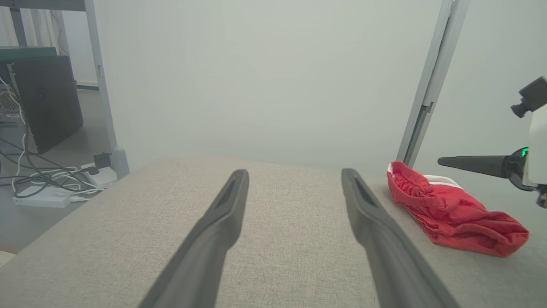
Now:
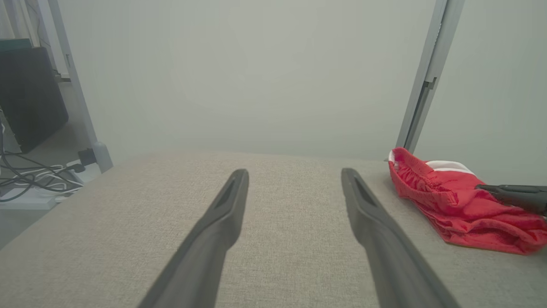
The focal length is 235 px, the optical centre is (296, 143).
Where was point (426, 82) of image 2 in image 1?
[424, 105]
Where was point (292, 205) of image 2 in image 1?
[301, 206]
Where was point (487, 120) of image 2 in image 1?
[482, 141]
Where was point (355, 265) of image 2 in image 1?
[354, 256]
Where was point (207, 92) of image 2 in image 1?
[223, 105]
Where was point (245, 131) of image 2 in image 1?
[255, 142]
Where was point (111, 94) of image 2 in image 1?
[135, 103]
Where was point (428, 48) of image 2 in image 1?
[427, 74]
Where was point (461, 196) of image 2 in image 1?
[449, 202]
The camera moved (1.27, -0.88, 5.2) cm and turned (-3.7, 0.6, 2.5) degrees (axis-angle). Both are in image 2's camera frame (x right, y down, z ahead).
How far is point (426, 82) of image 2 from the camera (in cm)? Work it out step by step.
Same point in image 1: (424, 105)
Lens distortion: small
Corrected for the turn = (424, 105) rotated by (3.7, -0.6, -2.5) degrees = (420, 84)
Parallax in x = 420 − 426 = -6 px, too small to triangulate
Depth by eye ≈ 66.3 cm
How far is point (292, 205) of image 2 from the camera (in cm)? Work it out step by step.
Same point in image 1: (301, 206)
Lens distortion: small
Corrected for the turn = (301, 206) rotated by (3.7, -0.6, -2.5) degrees = (301, 190)
Parallax in y = 190 − 205 = -15 px
Pixels from centre = 190 − 143 = 47 px
Depth = (focal length × move down − pixels from centre × move ahead) / parallax = (235 × (-0.88) − 47 × 5.2) / (-15) = (-206.8 − 244.4) / (-15) = -451.2 / (-15) = 30.1 cm
